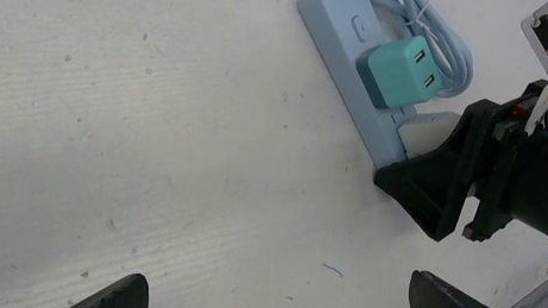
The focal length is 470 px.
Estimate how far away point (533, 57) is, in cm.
56.1
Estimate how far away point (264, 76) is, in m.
0.308
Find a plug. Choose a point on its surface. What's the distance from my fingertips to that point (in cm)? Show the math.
Where the fingertips would meet: pixel (279, 280), depth ≈ 14.8 cm
Plug: pixel (398, 71), depth ≈ 30.1 cm
Ahead = object depth - fingertip depth = 30.1 - 14.8 = 15.3 cm
Right of the fingertips ≈ 6.9 cm
Down from the fingertips ≈ -11.0 cm
Total distance = √(ahead² + right² + down²) = √(15.3² + 6.9² + (-11.0)²) = 20.1 cm
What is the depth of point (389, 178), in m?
0.362
